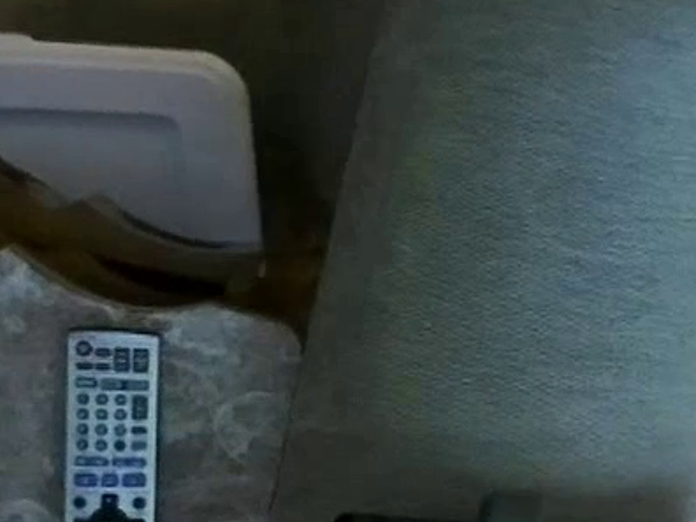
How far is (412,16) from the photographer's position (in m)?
0.715

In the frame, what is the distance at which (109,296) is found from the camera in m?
0.829

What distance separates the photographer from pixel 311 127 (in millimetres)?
1331

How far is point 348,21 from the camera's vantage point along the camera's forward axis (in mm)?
1316

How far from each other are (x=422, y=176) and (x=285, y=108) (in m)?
0.649

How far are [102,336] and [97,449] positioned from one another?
0.066 meters

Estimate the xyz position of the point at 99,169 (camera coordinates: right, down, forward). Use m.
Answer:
(-0.206, -0.076, 1.206)

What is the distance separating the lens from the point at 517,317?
679 millimetres

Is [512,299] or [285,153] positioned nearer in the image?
[512,299]

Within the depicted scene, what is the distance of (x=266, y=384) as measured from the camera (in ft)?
2.689

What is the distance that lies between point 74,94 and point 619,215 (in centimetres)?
65.1

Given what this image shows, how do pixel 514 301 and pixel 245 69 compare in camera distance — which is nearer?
pixel 514 301

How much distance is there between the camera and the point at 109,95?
1201 mm

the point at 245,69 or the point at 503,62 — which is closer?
the point at 503,62

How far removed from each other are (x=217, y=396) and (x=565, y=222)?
0.260m

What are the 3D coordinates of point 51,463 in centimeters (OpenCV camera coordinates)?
(-17.1, 12.2, 82.4)

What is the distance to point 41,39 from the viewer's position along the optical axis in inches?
52.13
